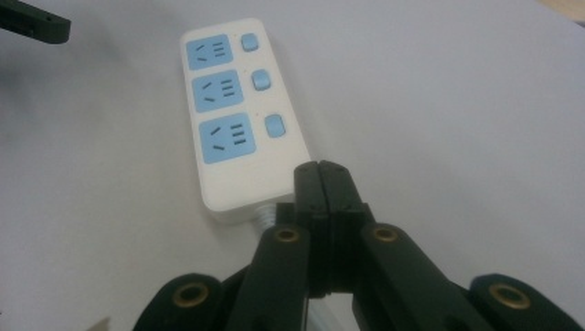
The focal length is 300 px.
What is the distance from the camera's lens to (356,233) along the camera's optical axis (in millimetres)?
79

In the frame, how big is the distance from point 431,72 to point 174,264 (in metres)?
0.25

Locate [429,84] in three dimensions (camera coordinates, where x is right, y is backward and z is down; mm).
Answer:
(116, -252, -68)

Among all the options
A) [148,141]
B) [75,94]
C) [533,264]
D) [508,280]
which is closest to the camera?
[508,280]

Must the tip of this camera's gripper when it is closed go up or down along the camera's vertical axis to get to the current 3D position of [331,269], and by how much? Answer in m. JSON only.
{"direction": "down", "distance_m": 0.022}

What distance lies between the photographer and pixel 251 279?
5.9 centimetres

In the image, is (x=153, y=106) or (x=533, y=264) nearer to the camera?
(x=533, y=264)

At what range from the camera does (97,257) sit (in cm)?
19.4

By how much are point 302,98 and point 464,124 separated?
0.13 m

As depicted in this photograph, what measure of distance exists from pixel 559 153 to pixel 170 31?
0.35 metres

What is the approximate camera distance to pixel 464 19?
28.6 centimetres

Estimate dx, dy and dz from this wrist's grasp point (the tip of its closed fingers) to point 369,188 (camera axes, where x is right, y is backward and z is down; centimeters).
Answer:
(4.5, -9.9, 1.0)

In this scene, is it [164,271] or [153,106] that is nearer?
[164,271]

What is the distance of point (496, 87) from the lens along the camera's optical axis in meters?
0.25

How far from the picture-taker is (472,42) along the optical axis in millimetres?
273

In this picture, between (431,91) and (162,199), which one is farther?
(431,91)

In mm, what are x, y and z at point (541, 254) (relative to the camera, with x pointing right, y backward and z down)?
(157, -188, 56)

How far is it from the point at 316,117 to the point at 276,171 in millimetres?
74

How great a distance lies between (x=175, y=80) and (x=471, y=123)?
24.7cm

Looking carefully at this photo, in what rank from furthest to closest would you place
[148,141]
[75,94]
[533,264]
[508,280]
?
[75,94], [148,141], [533,264], [508,280]

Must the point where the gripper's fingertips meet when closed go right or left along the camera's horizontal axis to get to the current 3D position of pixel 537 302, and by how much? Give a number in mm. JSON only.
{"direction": "right", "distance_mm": 35}

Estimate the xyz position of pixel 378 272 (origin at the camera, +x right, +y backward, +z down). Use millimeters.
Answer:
(18, -62, 22)

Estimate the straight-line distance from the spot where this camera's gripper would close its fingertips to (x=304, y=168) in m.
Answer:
0.01

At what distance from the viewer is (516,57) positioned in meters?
0.26

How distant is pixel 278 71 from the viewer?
0.23 meters

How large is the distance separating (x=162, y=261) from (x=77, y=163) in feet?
0.35

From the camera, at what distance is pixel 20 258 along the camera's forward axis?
0.20 m
